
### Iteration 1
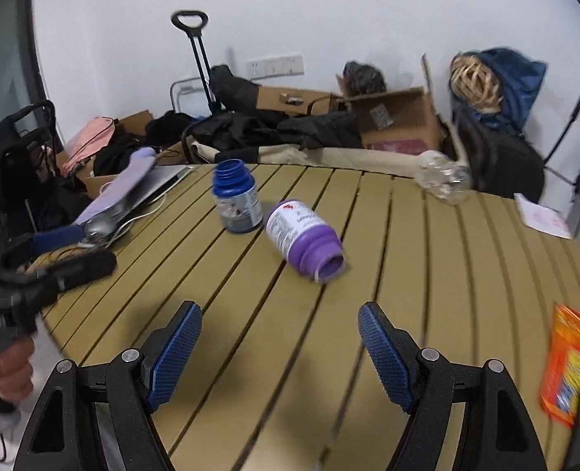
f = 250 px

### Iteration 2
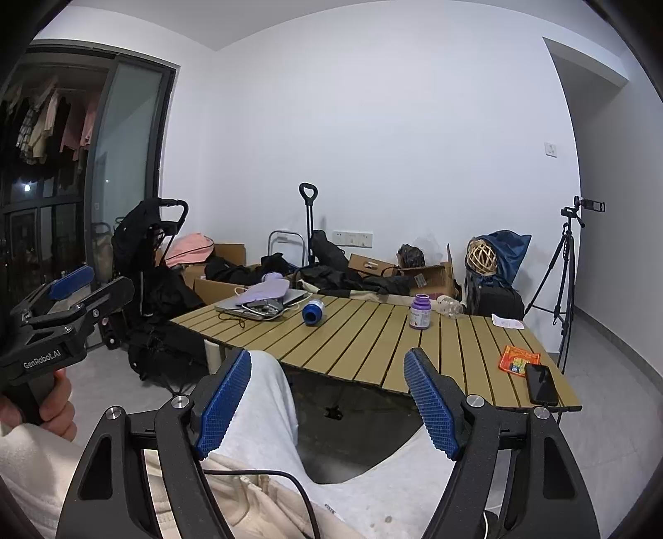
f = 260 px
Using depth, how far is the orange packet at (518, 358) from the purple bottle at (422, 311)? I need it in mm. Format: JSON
{"result_mm": 322}
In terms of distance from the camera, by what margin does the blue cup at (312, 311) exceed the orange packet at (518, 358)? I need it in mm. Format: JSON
{"result_mm": 232}
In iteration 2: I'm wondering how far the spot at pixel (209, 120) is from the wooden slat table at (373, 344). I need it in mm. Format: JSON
{"result_mm": 2254}
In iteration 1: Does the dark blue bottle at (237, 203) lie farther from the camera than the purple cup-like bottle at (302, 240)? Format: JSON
{"result": true}
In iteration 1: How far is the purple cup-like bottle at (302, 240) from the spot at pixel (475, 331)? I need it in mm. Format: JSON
{"result_mm": 213}
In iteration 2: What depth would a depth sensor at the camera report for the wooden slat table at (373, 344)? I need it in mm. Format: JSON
{"result_mm": 654}
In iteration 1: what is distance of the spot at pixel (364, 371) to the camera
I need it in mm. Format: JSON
{"result_mm": 196}
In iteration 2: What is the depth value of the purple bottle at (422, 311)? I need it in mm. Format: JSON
{"result_mm": 715}
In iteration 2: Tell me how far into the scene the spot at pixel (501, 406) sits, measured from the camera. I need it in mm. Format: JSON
{"result_mm": 357}
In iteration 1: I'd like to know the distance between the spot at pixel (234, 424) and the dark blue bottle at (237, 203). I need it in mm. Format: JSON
{"result_mm": 265}
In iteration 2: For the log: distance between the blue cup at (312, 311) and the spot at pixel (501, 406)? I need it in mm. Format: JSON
{"result_mm": 552}
